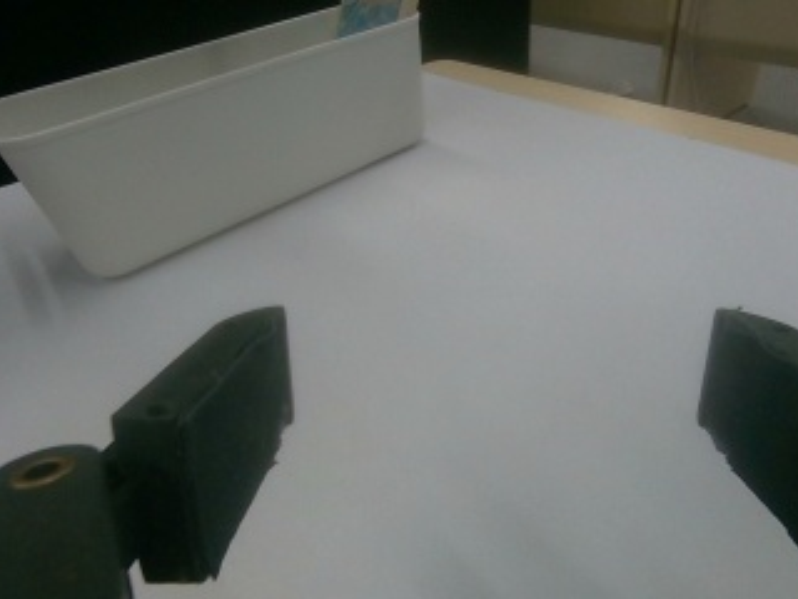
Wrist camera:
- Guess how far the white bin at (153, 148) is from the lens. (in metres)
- 0.308 m
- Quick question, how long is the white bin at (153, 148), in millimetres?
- 258 mm
